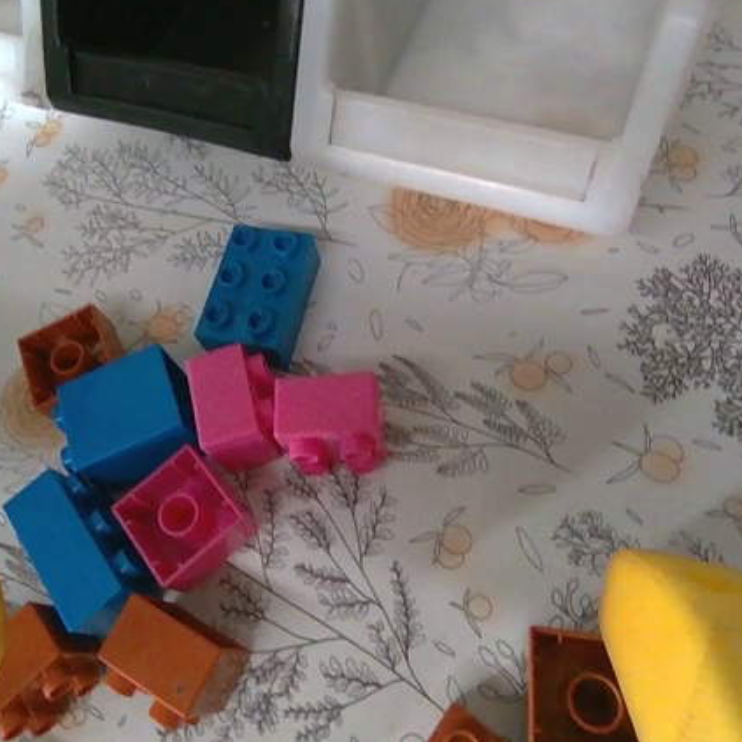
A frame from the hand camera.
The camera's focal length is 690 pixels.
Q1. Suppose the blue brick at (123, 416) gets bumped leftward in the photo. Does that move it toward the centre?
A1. no

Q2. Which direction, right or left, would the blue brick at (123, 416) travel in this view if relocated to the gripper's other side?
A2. right

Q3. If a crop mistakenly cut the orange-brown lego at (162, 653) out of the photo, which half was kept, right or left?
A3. right

